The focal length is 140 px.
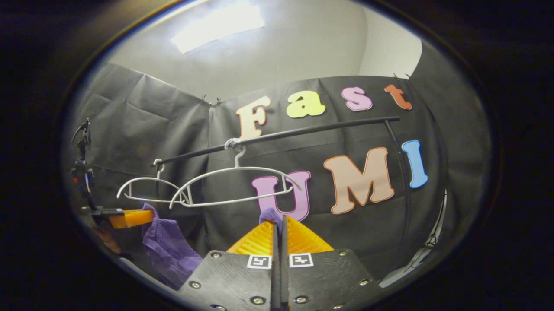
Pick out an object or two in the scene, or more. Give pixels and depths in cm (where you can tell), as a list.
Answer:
- rail (303, 131): 34.9 cm
- garment (166, 248)

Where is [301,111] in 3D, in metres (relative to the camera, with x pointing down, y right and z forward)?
(-0.316, 0.141, 0.767)

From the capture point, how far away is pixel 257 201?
65.4 centimetres

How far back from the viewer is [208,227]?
62.7cm

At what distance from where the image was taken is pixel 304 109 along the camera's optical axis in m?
0.769

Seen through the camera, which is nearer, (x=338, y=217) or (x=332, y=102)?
(x=338, y=217)

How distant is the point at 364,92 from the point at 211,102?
1.227 meters

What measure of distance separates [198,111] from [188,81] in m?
0.840

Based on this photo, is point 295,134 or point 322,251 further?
point 295,134

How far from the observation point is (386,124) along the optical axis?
317mm

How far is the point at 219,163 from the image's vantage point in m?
0.753

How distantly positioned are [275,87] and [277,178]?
75.0 centimetres

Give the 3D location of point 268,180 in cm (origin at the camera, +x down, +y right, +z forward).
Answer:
(12.5, -4.7, 68.1)

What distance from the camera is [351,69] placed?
33.63 inches

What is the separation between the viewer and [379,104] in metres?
0.654

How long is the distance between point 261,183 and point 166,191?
51.8 centimetres

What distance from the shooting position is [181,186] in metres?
0.613
